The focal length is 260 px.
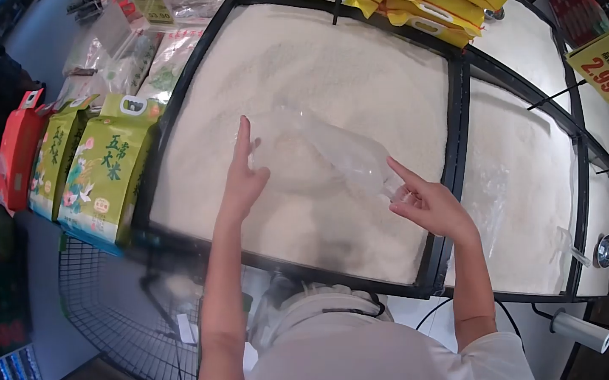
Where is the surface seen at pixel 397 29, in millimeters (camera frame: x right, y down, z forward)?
(296, -551, 725)

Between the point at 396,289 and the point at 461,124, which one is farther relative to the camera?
the point at 461,124

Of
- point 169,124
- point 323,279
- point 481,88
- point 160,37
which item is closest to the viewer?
point 323,279

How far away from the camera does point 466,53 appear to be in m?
0.68

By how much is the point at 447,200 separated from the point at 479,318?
0.674 feet

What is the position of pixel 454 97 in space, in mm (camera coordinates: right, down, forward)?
(445, -288, 663)

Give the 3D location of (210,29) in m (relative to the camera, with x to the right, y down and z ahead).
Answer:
(-0.308, -0.500, 0.668)

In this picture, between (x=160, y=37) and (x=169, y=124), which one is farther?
(x=160, y=37)

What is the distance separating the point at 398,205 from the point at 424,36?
676 mm

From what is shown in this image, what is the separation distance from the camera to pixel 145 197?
0.60 meters

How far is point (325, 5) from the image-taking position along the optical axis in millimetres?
679

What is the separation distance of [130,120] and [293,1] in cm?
61.6

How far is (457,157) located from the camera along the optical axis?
63.3 cm

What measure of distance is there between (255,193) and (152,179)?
40.1 centimetres

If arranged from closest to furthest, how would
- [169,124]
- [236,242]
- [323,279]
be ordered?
[236,242] → [323,279] → [169,124]

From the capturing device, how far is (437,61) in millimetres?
736

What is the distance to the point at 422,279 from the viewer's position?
0.61 metres

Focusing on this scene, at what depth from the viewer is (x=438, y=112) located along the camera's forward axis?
2.246 ft

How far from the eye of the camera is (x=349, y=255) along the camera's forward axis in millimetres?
629

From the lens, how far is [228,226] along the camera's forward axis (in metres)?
0.38

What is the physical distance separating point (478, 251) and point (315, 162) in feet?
1.31

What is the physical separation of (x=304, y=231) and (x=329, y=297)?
187 mm
